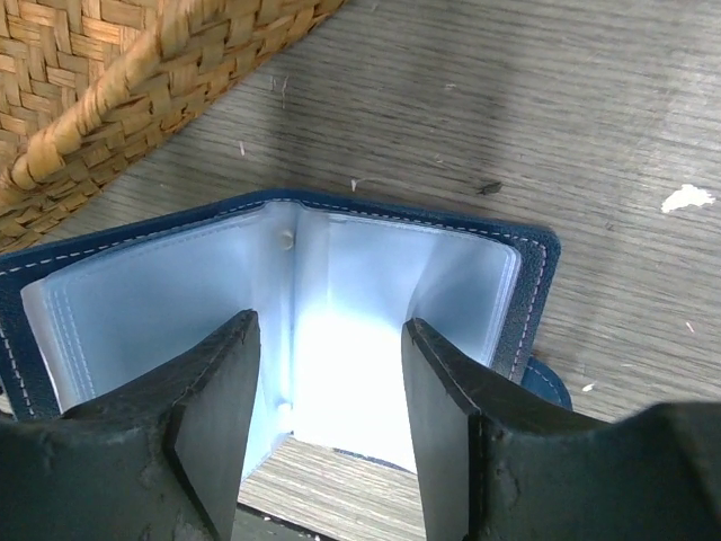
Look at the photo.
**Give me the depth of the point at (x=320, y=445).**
Roughly 19.7 cm.

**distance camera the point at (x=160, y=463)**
Roughly 6.5 cm.

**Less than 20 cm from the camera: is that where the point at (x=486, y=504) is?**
Yes.

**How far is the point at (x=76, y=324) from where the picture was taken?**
Roughly 10.8 cm.

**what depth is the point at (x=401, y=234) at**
Roughly 13.8 cm.

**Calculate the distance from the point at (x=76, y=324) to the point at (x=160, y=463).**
Roughly 5.9 cm.

